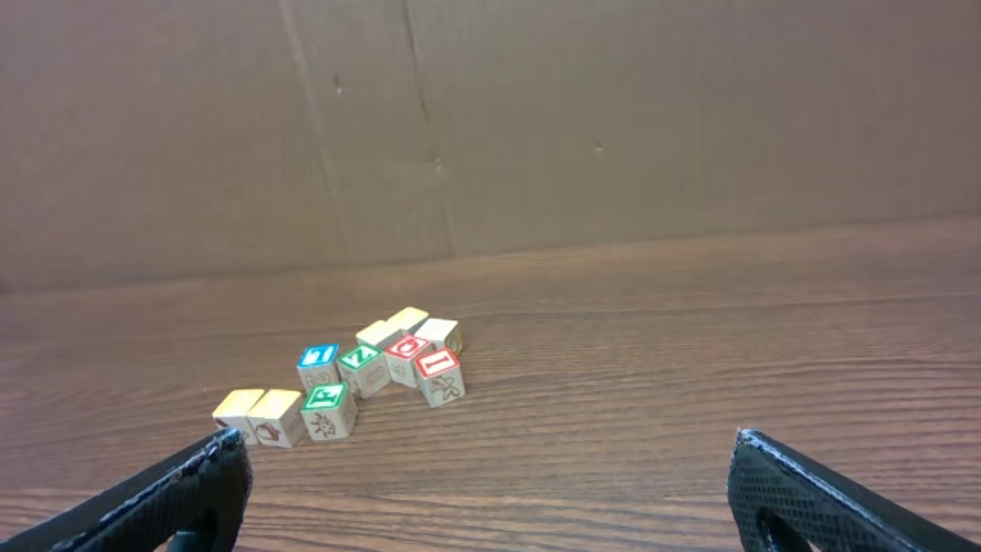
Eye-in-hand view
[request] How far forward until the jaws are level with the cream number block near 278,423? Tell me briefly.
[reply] 213 mm ahead.
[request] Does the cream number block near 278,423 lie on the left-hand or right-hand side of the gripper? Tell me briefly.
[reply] Hmm, left.
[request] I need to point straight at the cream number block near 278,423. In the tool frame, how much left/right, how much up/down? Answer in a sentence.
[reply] Move 154 mm left and 180 mm down.
